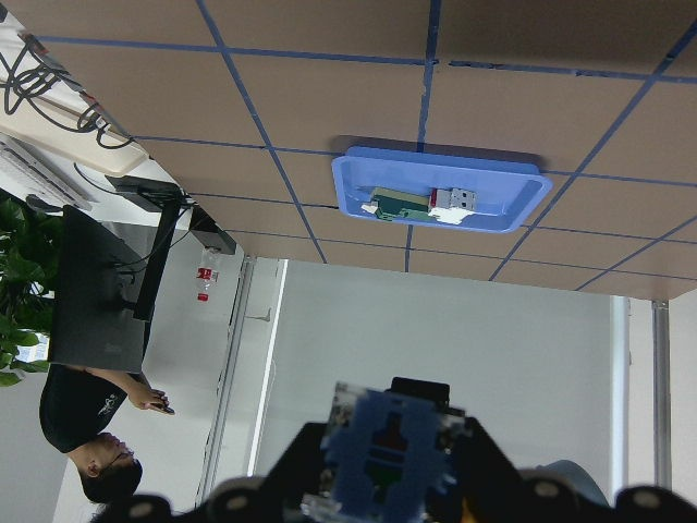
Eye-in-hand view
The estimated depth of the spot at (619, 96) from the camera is five hundred seventy-six millimetres.
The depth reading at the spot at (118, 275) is one thousand two hundred twenty-nine millimetres.
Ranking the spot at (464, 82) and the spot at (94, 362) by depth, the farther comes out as the spot at (94, 362).
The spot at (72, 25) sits five hundred seventy-seven millimetres from the camera.
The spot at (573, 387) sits two thousand one hundred ten millimetres from the camera.
